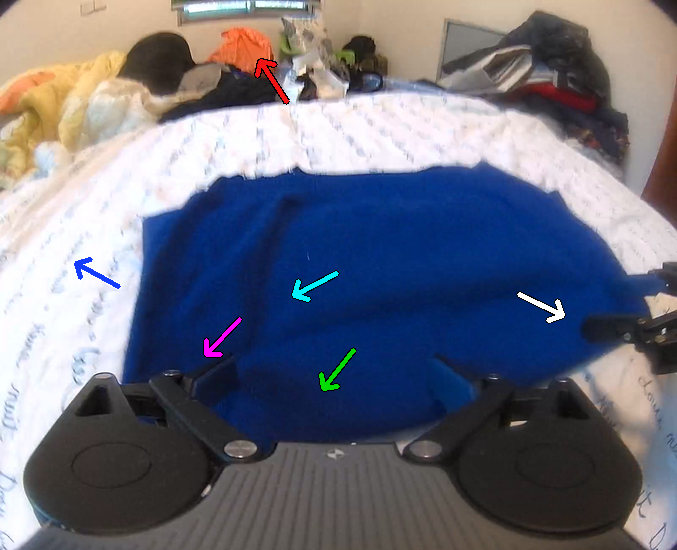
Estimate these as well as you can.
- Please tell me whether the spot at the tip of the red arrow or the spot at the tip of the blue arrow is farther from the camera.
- the spot at the tip of the red arrow
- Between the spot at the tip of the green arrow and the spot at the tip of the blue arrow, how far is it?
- ~25.1 centimeters
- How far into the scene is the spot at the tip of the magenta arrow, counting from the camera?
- ~15.2 centimeters
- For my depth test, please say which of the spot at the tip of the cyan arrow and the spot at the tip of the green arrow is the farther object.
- the spot at the tip of the cyan arrow
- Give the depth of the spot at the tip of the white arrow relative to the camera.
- ~18.5 centimeters
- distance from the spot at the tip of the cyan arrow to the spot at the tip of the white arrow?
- ~19.1 centimeters
